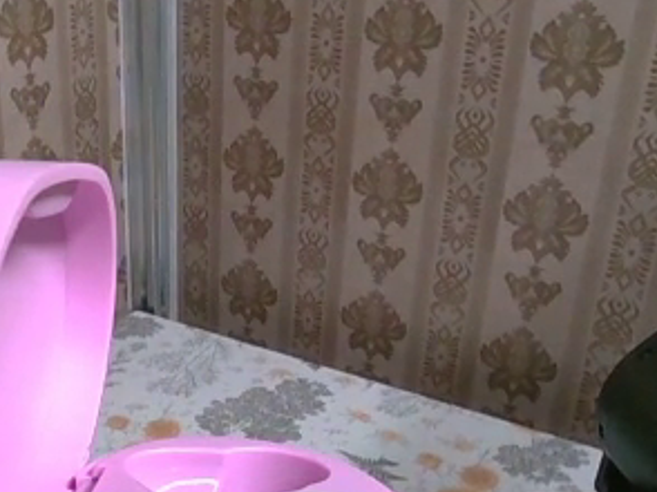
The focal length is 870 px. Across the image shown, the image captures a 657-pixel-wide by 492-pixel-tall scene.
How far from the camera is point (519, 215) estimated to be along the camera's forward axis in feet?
2.498

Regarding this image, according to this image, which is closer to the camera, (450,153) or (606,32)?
(606,32)

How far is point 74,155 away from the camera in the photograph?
0.825 m

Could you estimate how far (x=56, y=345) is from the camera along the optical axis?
0.336 feet

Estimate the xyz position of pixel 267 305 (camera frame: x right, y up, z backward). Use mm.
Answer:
(-65, -63, -910)

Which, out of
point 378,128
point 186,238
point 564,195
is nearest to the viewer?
point 564,195

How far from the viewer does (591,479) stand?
676 millimetres

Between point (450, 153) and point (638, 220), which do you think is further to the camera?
point (450, 153)

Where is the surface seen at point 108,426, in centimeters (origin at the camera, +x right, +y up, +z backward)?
(-18.0, -14.7, -68.9)

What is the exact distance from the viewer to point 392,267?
830mm

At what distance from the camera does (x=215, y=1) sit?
2.741ft

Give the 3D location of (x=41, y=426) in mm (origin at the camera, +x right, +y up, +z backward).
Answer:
(-33, -20, -94)

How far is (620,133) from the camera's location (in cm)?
70.8

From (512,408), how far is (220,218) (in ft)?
1.130

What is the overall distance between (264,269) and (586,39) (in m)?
0.370

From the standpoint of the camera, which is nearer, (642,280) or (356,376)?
(642,280)

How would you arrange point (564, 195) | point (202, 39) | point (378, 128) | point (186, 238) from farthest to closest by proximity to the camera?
point (186, 238)
point (202, 39)
point (378, 128)
point (564, 195)

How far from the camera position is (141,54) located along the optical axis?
0.860m

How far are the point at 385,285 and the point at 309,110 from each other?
0.177 metres

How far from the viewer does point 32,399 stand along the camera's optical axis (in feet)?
0.308

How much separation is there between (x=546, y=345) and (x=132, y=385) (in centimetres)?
36.3

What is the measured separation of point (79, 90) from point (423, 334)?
1.302ft

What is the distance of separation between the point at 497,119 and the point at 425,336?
211 millimetres
